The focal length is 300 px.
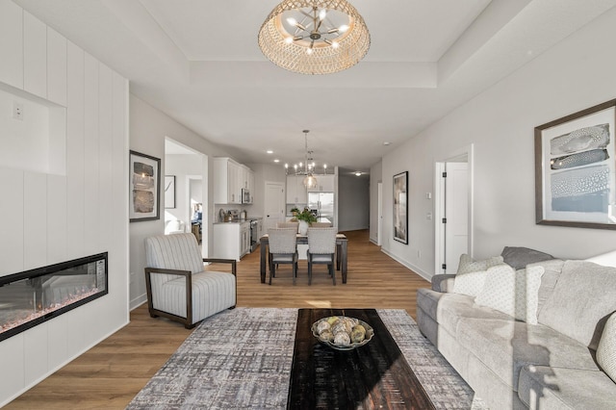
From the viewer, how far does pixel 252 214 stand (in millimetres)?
9680

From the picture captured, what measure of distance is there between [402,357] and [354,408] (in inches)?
22.9

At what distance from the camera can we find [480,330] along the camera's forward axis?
200cm

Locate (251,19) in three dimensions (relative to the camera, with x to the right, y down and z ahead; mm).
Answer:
(-495, -1628, 2654)

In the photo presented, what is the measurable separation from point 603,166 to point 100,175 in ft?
13.4

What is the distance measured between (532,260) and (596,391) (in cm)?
117

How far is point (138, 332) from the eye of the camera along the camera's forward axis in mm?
3031

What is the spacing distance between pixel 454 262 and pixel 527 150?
2354 mm

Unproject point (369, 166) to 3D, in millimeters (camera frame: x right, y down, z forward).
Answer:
(2077, -1325, 10266)

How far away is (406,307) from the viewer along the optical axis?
3.76 meters

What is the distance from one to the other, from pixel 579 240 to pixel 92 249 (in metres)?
4.05

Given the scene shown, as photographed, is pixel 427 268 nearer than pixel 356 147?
Yes

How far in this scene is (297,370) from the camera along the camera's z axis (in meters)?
1.65

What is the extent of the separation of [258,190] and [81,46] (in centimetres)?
732

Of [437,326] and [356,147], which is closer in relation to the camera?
[437,326]

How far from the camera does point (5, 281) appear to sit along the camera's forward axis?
196 cm

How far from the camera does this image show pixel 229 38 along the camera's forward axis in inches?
117

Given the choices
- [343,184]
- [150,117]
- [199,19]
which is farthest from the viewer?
[343,184]

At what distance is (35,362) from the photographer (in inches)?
86.0

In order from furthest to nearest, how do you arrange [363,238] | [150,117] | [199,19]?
[363,238], [150,117], [199,19]

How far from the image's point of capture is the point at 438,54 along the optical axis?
325 centimetres

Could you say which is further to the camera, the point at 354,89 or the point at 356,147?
the point at 356,147

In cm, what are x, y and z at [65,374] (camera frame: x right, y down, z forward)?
(-184, 129, 230)
